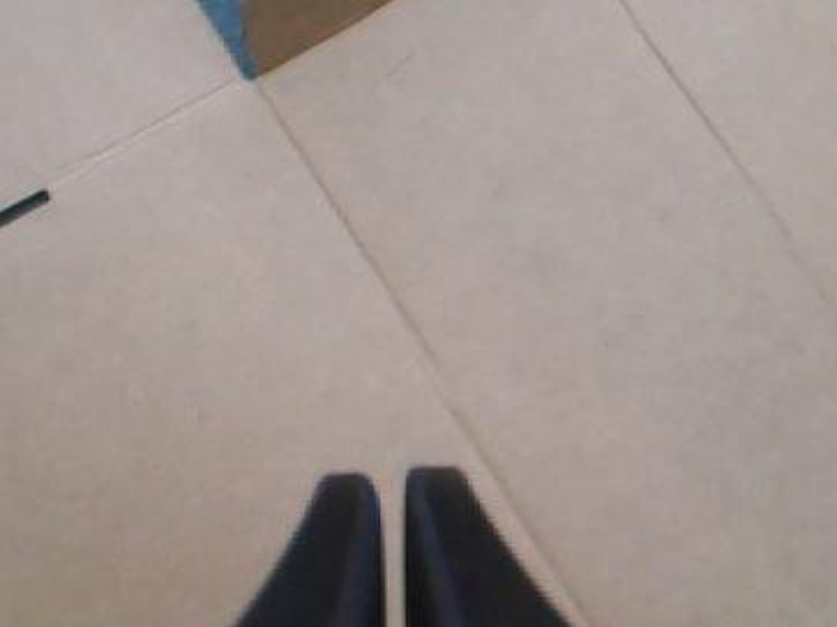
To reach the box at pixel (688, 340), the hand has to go right.
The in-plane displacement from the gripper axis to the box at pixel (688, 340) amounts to 8.5 cm to the right and 6.0 cm down.
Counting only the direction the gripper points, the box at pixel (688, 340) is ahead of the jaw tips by 18.3 cm.
